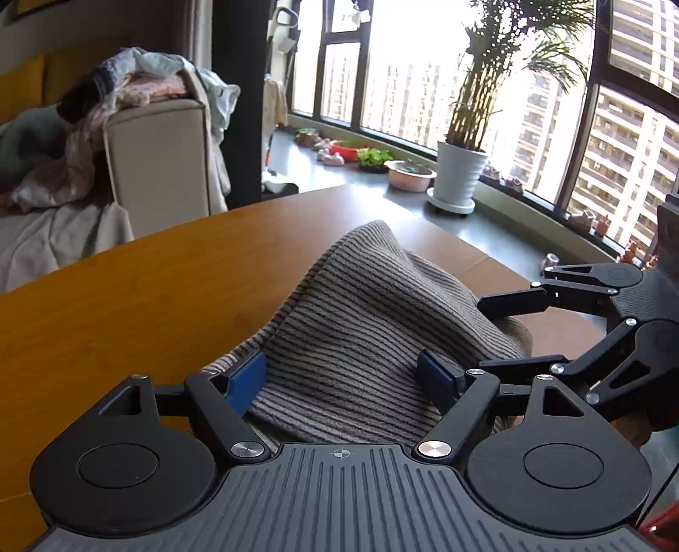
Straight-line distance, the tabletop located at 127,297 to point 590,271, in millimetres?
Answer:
approximately 406 millimeters
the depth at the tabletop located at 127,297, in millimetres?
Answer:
approximately 251 millimeters
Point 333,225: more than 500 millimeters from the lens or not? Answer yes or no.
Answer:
no
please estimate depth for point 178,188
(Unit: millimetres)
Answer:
approximately 646 millimeters
